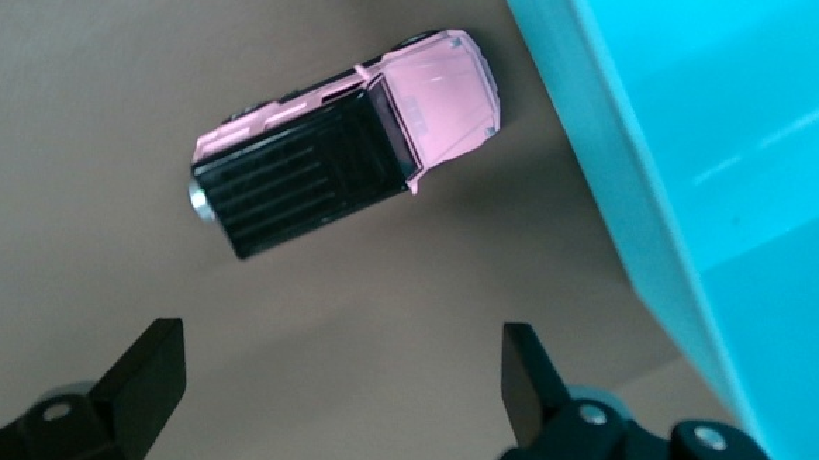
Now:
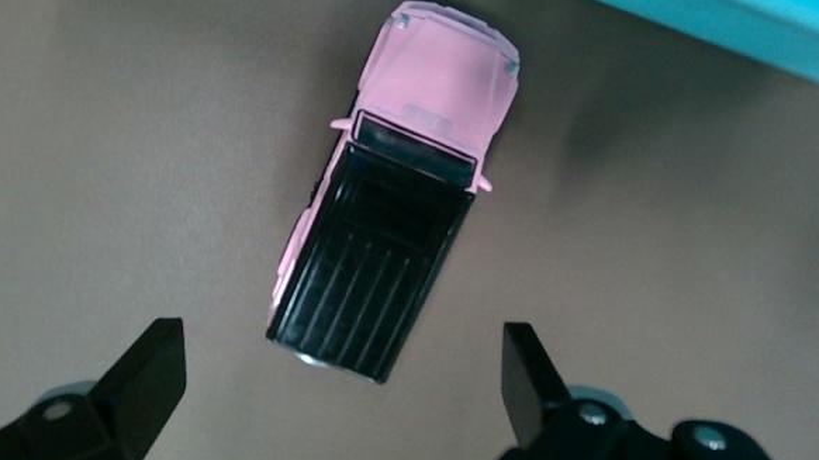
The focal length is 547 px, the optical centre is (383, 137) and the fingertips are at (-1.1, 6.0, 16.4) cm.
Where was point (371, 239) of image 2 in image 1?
[322, 161]
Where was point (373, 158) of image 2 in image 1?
[370, 112]
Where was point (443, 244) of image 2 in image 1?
[365, 202]
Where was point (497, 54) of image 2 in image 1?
[491, 116]
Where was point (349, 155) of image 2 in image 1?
[355, 96]
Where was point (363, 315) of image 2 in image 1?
[271, 205]
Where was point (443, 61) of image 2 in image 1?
[456, 90]
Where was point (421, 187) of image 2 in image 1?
[382, 156]
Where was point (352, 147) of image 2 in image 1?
[362, 93]
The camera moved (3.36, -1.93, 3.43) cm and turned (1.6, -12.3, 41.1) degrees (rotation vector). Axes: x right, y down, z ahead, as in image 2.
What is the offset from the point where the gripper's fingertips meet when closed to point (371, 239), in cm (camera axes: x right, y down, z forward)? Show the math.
In image 1: (322, 161)
Lens distortion: small
Without the rotation = (322, 161) rotated by (-1.6, 12.3, -41.1) degrees = (466, 169)
Disparity in x = 466 - 371 = 95 px
Pixels from centre = 466 - 383 = 83 px
Depth = (focal length · move right - pixels from centre · move ahead) / disparity = (547 · 3.36 - 83 · 3.43) / 95 = (1837.92 - 284.69) / 95 = 1553.23 / 95 = 16.3 cm
Right of the camera = (x - centre x) · depth / focal length = (371 - 383) · 16.3 / 547 = -0.4 cm
Down from the camera = (y - centre y) · depth / focal length = (239 - 137) · 16.3 / 547 = 3.0 cm
From the fingertips = (right, down, depth) - fingertips = (-0.4, 3.0, 16.3) - (-1.1, 6.0, 16.4) = (0.7, -3.0, -0.1) cm
Is that point where the fingertips would close? no
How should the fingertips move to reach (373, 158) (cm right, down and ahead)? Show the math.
In image 1: (370, 112)
Lens distortion: small
Without the rotation = (370, 112) rotated by (-1.6, 12.3, -41.1) degrees = (470, 100)
Disparity in x = 470 - 373 = 97 px
Pixels from centre = 470 - 383 = 87 px
Depth = (focal length · move right - pixels from centre · move ahead) / disparity = (547 · 3.36 - 87 · 3.43) / 97 = (1837.92 - 298.41) / 97 = 1539.51 / 97 = 15.9 cm
Right of the camera = (x - centre x) · depth / focal length = (373 - 383) · 15.9 / 547 = -0.3 cm
Down from the camera = (y - centre y) · depth / focal length = (158 - 137) · 15.9 / 547 = 0.6 cm
From the fingertips = (right, down, depth) - fingertips = (-0.3, 0.6, 15.9) - (-1.1, 6.0, 16.4) = (0.8, -5.4, -0.5) cm
Is that point where the fingertips would close? no
